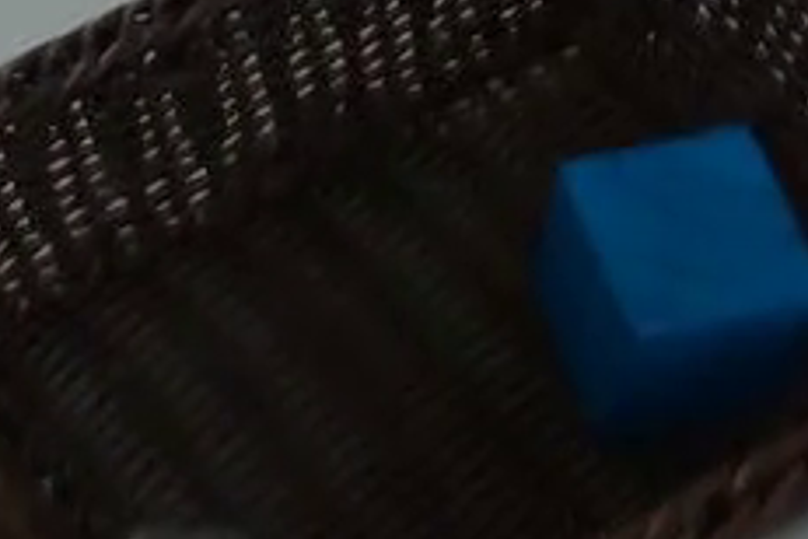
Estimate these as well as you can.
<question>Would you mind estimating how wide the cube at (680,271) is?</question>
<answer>about 68 mm</answer>
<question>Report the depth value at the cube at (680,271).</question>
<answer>about 489 mm</answer>
